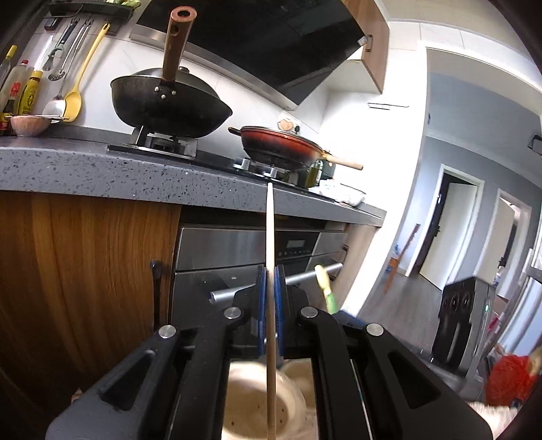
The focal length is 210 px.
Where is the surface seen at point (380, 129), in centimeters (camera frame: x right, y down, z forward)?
(65.0, -53.6, 99.9)

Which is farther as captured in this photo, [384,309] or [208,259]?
[384,309]

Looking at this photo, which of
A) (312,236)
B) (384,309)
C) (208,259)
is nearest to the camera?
(208,259)

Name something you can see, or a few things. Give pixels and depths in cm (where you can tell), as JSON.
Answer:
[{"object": "grey counter", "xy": [101, 169], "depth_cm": 15.7}, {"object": "black wok", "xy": [169, 105], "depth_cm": 34.7}, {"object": "red pan", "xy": [280, 145], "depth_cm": 64.5}, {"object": "cream holder", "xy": [250, 406]}]

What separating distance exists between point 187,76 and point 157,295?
446 millimetres

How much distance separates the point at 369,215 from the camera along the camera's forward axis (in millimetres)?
764

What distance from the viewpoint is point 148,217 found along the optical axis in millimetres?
240

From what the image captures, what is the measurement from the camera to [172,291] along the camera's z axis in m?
0.30

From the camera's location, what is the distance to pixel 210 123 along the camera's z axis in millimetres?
483

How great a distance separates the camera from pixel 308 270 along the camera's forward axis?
603mm

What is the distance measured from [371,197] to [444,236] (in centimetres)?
336.8

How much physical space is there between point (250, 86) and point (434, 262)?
4218mm

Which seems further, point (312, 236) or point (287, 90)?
point (287, 90)

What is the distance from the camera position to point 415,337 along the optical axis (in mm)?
1284

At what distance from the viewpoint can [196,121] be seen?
43.6 centimetres

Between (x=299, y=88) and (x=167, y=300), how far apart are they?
41.30 inches

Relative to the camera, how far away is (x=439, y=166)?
2.57m

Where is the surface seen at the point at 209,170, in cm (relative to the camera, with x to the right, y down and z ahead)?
(-8.2, -7.2, 27.7)
